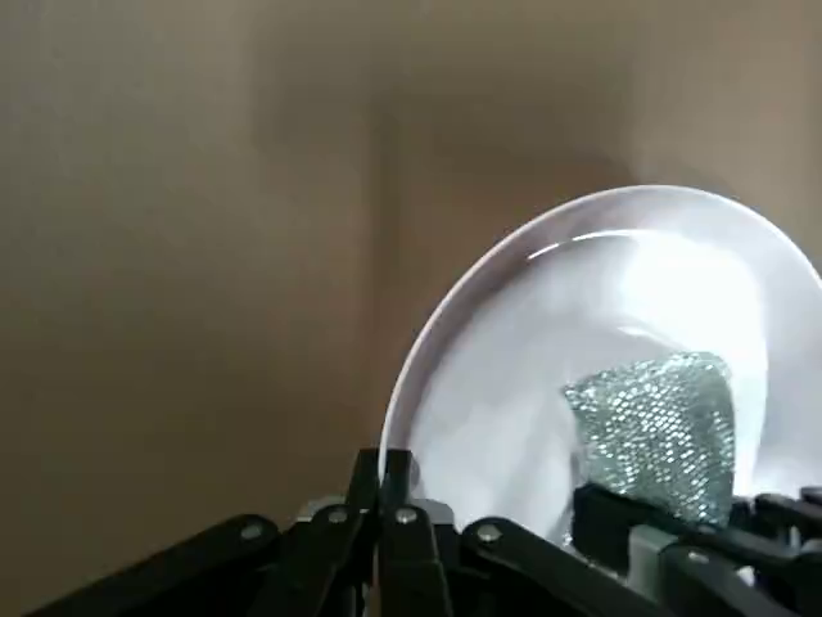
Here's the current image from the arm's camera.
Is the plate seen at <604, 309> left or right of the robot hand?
That's right.
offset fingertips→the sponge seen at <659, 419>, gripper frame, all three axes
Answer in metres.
You'd move 0.095 m right, 0.011 m up and 0.022 m forward.
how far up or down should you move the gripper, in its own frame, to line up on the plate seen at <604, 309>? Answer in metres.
The TCP, moving up or down in gripper coordinates to center on the plate seen at <604, 309>, needs to go 0.051 m up.
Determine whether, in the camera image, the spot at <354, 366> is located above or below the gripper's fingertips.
The spot at <354, 366> appears above the gripper's fingertips in the camera image.
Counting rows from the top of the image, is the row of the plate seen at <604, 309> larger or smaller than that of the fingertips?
The row number is smaller for the plate seen at <604, 309>.
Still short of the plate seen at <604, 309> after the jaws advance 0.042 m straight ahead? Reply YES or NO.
NO
